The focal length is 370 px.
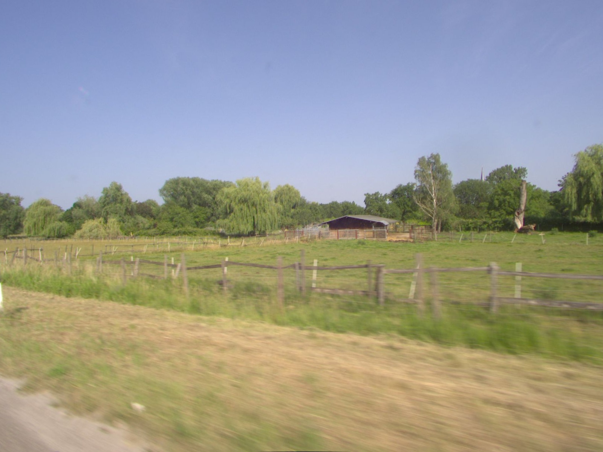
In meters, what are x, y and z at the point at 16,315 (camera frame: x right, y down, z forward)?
(-4.85, 1.47, 6.27)

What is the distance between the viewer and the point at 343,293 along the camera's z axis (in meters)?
10.9

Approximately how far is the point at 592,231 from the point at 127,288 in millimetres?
58628

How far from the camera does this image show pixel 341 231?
59699 mm

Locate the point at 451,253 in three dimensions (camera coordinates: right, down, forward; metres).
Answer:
(14.95, 2.68, 36.85)

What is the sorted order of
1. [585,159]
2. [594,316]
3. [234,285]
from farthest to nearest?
1. [585,159]
2. [234,285]
3. [594,316]

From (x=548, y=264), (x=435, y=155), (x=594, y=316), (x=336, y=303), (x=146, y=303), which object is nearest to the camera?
(x=594, y=316)

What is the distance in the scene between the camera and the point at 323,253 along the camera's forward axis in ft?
135

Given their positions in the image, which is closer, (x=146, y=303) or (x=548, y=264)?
(x=146, y=303)

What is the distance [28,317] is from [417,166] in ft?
218

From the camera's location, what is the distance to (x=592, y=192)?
53907 mm

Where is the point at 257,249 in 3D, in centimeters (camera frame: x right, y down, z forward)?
(-575, 296, 4811)

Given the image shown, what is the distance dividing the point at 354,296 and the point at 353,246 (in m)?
39.5

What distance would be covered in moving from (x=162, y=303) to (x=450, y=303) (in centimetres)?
736

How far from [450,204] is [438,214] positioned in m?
4.31

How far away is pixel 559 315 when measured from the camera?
8536mm

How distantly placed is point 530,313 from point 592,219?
59157 millimetres

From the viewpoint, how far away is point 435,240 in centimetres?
5167

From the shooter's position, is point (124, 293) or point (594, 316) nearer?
point (594, 316)

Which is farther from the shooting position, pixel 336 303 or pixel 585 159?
pixel 585 159

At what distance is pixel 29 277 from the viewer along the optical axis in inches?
522

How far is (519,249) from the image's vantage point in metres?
40.0

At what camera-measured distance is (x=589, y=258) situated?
2930cm
